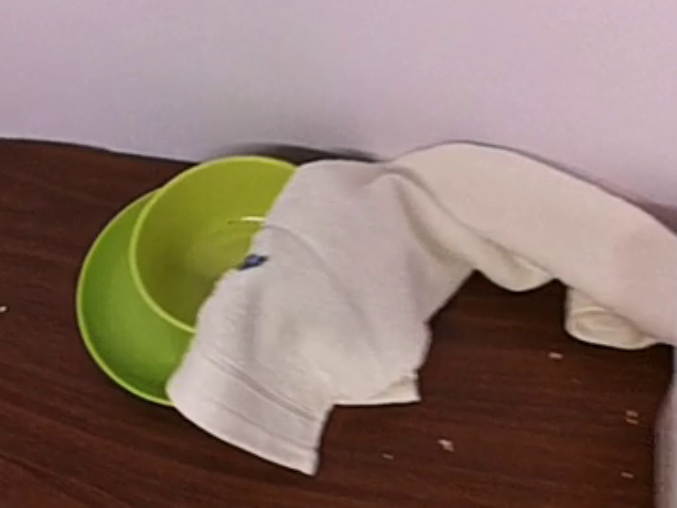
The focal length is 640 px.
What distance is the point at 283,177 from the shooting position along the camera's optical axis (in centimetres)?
36.0

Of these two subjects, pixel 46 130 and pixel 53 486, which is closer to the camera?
pixel 53 486

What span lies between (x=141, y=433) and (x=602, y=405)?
0.855ft

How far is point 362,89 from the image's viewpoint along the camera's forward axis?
13.82 inches

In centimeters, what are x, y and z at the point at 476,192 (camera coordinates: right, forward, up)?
(8.0, 36.5, 3.6)

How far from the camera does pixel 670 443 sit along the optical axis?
0.284 meters

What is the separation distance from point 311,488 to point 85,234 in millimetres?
218

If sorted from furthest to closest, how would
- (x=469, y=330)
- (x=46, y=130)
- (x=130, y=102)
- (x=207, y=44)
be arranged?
(x=46, y=130)
(x=130, y=102)
(x=469, y=330)
(x=207, y=44)

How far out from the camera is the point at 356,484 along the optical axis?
31.7 centimetres

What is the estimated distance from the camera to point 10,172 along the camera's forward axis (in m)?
0.425

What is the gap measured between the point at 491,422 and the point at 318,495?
0.336ft

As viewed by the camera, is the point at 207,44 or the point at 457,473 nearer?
the point at 457,473

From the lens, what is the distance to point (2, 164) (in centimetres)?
42.9

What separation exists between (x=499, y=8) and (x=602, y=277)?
155mm

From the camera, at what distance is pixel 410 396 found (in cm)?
33.6

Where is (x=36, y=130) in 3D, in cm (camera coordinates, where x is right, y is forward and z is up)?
(-22.5, 43.5, 9.2)

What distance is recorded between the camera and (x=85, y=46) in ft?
1.171

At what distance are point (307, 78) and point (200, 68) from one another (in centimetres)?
6.5

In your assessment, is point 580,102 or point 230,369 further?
point 580,102

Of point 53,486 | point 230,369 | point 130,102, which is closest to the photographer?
point 230,369

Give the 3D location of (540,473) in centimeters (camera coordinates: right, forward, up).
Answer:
(11.0, 32.0, -11.8)

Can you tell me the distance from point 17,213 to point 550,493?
0.382 m

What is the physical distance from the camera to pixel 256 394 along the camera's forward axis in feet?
0.957
